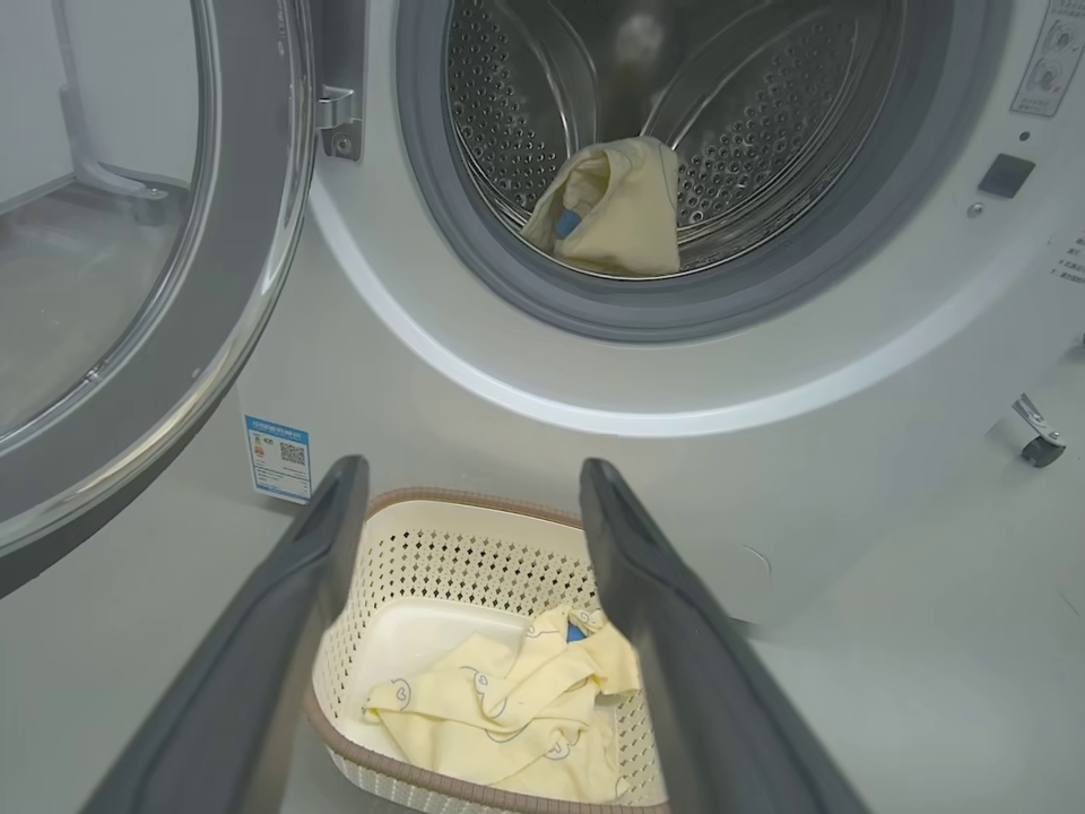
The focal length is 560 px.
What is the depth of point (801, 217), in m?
0.39
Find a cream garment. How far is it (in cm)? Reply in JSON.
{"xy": [616, 179], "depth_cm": 44.9}
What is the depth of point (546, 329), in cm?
43.8
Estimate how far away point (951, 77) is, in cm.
28.6
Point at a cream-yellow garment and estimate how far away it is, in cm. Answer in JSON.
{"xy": [491, 721], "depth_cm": 44.5}
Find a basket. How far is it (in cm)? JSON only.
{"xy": [470, 561], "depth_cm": 54.3}
